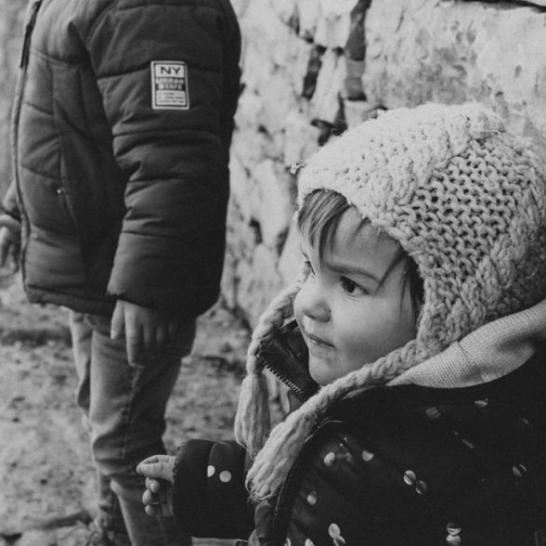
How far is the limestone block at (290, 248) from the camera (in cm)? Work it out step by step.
Opposite edges: (294, 216), (294, 281)
Actual size ≈ 18.8 cm
Size in the image = 281 - 216 = 65 px
Focal length ≈ 1110 px
Distance = focal length · actual size / size in the image = 1110 · 18.8 / 65 = 321.0 cm
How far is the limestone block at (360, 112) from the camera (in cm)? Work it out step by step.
Opposite edges: (344, 112), (375, 112)
Actual size ≈ 7.4 cm
Size in the image = 375 - 344 = 31 px
Distance = focal length · actual size / size in the image = 1110 · 7.4 / 31 = 265.0 cm
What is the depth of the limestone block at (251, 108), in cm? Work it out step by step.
Opposite edges: (244, 85), (241, 129)
Actual size ≈ 15.2 cm
Size in the image = √((244 - 241)² + (129 - 85)²) = 44 px
Distance = focal length · actual size / size in the image = 1110 · 15.2 / 44 = 383.5 cm
